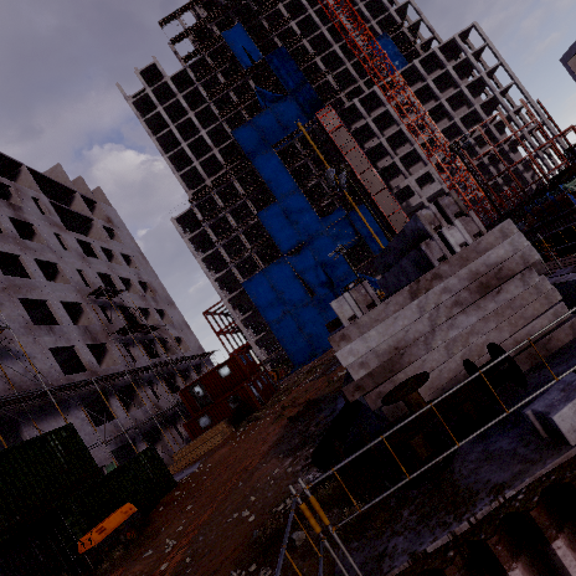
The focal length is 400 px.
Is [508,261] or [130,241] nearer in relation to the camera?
[508,261]

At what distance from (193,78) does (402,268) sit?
77465mm

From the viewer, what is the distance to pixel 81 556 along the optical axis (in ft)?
44.7

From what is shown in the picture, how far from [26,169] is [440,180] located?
54591mm

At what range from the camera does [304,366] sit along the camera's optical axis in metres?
52.9

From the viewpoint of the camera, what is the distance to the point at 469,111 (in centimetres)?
6357

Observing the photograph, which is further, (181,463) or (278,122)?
(278,122)

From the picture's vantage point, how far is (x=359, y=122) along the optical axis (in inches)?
2745

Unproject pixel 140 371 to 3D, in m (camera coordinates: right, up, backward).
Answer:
(-12.35, -7.21, -35.43)

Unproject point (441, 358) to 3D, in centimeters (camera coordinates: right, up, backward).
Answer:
(276, -125, -681)

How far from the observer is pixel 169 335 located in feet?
155

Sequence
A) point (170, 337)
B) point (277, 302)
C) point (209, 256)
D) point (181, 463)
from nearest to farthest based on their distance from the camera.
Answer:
point (181, 463)
point (170, 337)
point (277, 302)
point (209, 256)

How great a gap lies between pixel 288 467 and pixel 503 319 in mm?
6768

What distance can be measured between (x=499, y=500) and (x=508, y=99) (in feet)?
265

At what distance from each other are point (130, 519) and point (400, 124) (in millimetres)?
65700

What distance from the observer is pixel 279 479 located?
9946mm

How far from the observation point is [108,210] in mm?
55472

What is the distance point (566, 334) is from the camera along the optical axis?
6.51 metres

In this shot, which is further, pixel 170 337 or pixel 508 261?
pixel 170 337

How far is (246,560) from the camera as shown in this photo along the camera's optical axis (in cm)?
684

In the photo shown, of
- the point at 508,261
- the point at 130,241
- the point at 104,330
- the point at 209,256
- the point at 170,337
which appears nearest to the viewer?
the point at 508,261

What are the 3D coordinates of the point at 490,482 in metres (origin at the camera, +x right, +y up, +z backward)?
(2.37, -2.26, -4.33)

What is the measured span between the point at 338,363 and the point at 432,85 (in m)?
56.5
